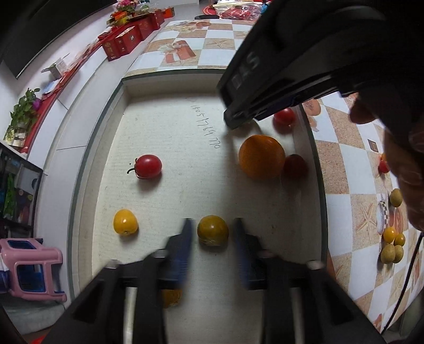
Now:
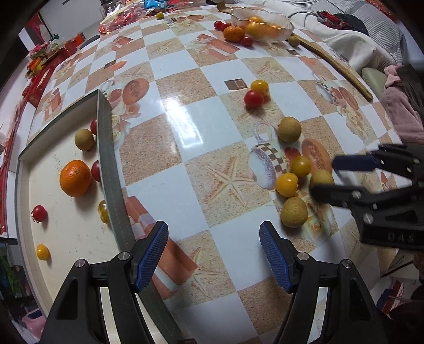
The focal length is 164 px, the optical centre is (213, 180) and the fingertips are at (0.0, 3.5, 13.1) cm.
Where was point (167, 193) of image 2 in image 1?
[338, 214]
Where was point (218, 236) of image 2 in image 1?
[354, 259]
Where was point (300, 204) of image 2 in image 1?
[395, 249]
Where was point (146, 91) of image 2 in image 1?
[319, 112]
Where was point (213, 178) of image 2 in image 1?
[362, 214]
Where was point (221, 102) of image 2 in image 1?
[367, 157]
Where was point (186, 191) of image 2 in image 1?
[348, 218]
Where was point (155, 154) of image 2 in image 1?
[332, 177]
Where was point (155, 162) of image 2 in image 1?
[332, 183]
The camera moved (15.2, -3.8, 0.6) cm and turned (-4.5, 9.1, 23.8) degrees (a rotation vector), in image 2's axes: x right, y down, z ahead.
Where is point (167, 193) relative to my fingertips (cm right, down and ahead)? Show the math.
Same point in image 1: (338, 214)
Lens distortion: too large to triangulate
Depth ≈ 14.7 cm
Right of the camera = (x − centre x) × depth / focal length = (167 − 213) × 14.7 / 164 = -4.1 cm
Down from the camera = (y − centre y) × depth / focal length = (193 − 180) × 14.7 / 164 = 1.2 cm
Offset = (right, down, depth) − fingertips = (-4.1, 1.2, 14.7) − (0.0, 3.5, 13.1) = (-4.1, -2.3, 1.6) cm
Would the fingertips close on that exact spot? no
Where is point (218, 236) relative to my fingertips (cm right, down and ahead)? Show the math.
Same point in image 1: (354, 259)
Lens distortion: too large to triangulate
Depth ≈ 13.8 cm
Right of the camera ≈ 0.4 cm
Down from the camera ≈ 4.9 cm
Offset = (right, down, depth) − fingertips = (0.4, 4.9, 13.8) − (0.0, 3.5, 13.1) = (0.4, 1.4, 0.7) cm
Would the fingertips close on that exact spot? maybe
